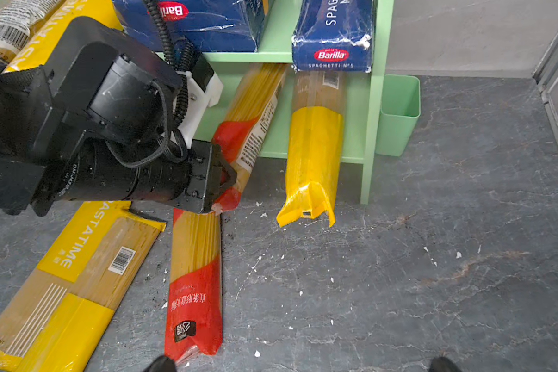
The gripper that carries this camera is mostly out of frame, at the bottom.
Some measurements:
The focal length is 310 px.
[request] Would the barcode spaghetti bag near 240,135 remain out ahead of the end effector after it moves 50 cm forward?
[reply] No.
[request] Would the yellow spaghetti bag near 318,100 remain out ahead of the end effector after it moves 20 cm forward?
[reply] Yes.
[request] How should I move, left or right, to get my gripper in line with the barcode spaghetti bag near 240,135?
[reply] Left.
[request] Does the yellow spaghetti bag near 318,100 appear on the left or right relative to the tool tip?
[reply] Right.
